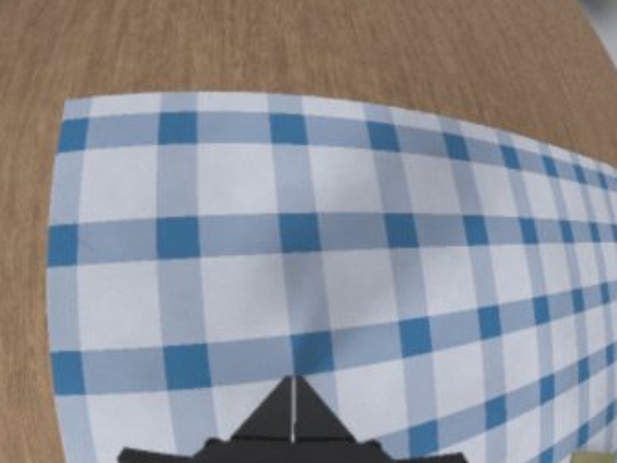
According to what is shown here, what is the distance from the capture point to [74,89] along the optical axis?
107.2 cm

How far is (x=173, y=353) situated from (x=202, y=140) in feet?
0.306

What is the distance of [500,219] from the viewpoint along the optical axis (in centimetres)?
20.1

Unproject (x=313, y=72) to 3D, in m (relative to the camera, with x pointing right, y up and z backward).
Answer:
(0.021, 0.655, -1.389)

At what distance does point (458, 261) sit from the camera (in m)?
0.181

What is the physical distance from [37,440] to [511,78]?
113.65 inches

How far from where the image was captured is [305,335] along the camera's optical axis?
0.146m

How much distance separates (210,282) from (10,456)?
1.238 m

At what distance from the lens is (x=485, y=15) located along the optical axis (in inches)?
81.36

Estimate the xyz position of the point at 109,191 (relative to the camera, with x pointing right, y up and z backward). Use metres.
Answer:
(-0.084, 0.019, -0.137)

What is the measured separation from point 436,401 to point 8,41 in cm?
186.1

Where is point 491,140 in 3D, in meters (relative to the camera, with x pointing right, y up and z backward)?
(0.123, 0.064, -0.218)

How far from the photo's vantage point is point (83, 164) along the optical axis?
13.6 cm

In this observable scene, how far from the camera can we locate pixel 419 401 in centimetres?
15.4

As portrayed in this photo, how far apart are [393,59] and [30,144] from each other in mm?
1568

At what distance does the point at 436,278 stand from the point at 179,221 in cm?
12.5

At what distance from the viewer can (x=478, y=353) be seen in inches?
6.73

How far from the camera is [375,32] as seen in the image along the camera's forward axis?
1.591 metres
